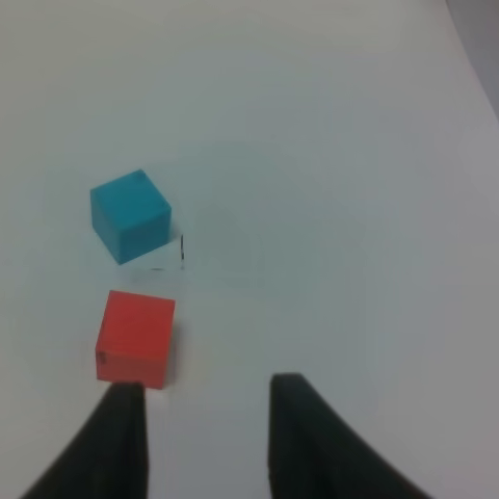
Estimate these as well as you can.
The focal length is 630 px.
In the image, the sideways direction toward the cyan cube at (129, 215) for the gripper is left.
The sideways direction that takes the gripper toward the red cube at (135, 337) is left.
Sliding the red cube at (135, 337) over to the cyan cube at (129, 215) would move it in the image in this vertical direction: up.
